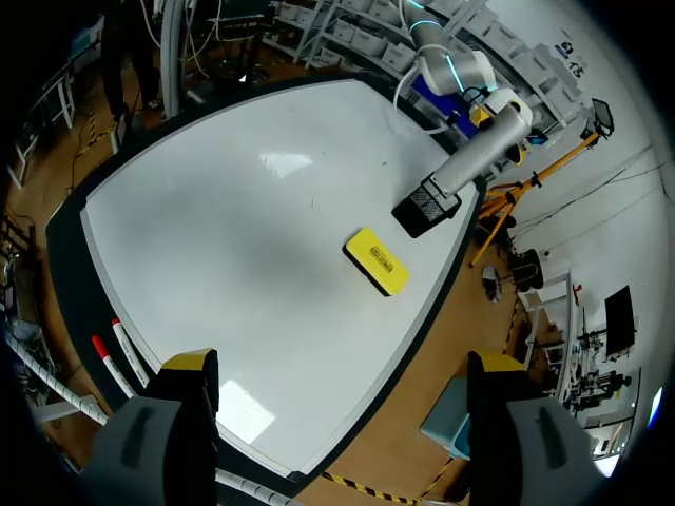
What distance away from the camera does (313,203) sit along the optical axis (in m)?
0.354

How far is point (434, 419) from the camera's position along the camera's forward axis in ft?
3.397

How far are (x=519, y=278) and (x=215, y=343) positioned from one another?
192.9 cm

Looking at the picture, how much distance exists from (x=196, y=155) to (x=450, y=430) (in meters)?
1.521

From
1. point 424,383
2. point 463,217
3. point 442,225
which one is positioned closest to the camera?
point 442,225

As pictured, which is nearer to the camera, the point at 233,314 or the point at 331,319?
the point at 233,314

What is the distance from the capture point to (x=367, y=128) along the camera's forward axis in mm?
494

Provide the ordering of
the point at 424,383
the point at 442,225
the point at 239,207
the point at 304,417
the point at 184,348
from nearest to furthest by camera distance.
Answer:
the point at 184,348 → the point at 304,417 → the point at 239,207 → the point at 442,225 → the point at 424,383

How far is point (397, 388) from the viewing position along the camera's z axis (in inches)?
43.69

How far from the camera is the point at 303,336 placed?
27.8 cm

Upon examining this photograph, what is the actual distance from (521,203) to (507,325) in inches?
52.27

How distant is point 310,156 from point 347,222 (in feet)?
0.501

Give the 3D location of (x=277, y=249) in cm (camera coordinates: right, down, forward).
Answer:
(-9.2, -1.3, 30.6)

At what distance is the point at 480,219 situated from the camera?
177.3cm

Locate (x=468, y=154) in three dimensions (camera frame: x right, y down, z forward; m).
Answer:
(0.182, -0.151, 0.259)

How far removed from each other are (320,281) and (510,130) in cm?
34.4

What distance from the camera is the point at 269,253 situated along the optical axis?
11.76 inches

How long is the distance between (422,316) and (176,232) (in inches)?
16.41

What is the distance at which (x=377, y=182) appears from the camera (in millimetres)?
429

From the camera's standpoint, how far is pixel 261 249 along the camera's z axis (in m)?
0.296

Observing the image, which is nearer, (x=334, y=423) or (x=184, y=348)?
(x=184, y=348)

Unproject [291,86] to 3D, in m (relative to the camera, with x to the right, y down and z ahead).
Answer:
(-0.138, -0.460, 0.454)

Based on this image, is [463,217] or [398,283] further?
[463,217]
